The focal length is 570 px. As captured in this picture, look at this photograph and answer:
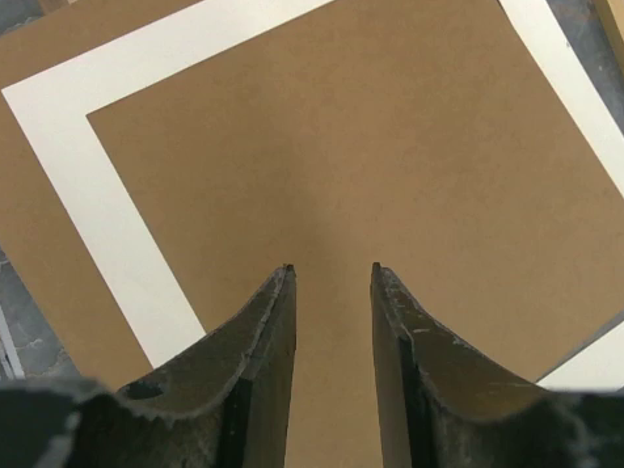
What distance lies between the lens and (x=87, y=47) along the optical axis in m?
0.371

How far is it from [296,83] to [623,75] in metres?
0.264

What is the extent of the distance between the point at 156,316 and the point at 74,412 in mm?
342

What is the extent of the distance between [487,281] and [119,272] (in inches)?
9.59

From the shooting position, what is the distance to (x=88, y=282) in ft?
1.180

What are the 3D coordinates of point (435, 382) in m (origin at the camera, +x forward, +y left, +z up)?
(0.077, -0.017, -0.020)

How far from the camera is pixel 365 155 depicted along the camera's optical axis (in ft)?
1.274

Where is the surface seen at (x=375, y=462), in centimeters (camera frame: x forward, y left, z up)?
(37.0, -4.2, -14.7)

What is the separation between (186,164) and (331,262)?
0.114 meters

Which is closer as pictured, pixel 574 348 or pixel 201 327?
pixel 201 327

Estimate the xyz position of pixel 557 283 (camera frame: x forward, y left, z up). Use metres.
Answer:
(0.398, -0.176, -0.036)

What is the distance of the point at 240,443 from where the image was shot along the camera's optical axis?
0.065 metres

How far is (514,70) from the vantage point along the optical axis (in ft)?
1.346

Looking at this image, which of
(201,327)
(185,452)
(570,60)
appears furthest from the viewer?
(570,60)

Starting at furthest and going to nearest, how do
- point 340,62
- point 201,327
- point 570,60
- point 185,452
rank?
point 570,60, point 340,62, point 201,327, point 185,452

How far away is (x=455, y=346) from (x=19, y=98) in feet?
1.167

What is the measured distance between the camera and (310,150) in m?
0.384

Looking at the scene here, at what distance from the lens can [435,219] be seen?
391mm

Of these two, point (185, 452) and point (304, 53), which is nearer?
point (185, 452)

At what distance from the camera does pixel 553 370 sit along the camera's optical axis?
15.39 inches

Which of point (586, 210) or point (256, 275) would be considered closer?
point (256, 275)

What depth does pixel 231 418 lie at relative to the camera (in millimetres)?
64
